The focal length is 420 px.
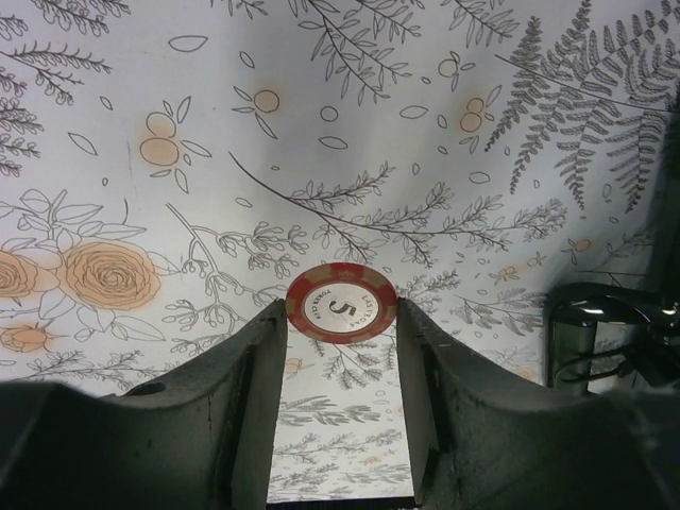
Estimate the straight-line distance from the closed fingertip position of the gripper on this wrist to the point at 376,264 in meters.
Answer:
0.056

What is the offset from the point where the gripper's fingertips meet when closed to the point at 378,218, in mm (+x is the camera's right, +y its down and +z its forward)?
(16, -36, 34)

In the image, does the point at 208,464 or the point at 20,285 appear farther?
the point at 20,285

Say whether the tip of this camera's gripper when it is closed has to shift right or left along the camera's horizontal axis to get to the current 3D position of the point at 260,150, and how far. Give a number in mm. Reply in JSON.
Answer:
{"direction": "left", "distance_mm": 30}

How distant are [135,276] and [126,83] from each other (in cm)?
8.3

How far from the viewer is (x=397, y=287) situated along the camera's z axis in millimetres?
213

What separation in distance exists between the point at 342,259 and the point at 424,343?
10.0 centimetres

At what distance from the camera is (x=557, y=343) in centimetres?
24.5

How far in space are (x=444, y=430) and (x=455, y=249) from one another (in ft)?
0.459

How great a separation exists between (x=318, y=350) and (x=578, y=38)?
18.5 cm

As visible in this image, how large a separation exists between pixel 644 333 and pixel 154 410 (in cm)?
27.9

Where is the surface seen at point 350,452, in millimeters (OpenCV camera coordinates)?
(3, 150, 318)

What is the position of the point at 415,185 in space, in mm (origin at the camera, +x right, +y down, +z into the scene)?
(29, -30, 176)

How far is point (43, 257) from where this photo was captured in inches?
6.50

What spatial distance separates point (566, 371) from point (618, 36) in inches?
7.41

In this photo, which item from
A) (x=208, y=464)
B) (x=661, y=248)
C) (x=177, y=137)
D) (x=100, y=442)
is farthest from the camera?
(x=661, y=248)

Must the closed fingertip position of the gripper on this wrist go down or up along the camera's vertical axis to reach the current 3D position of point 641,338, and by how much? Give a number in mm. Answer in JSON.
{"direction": "down", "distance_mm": 29}

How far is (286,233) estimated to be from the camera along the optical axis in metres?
0.180

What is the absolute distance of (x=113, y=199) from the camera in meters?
0.155

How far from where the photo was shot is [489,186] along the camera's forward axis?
0.603 feet

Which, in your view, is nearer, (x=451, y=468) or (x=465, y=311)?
(x=451, y=468)

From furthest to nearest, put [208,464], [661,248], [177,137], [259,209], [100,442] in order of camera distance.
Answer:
[661,248] > [259,209] > [177,137] > [208,464] > [100,442]

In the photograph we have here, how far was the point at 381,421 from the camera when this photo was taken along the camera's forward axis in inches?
11.71

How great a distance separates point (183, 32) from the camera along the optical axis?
0.126m

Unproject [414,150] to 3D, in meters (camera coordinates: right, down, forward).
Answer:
(0.027, -0.042, 0.166)

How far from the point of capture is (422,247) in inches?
7.83

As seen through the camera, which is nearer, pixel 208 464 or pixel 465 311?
pixel 208 464
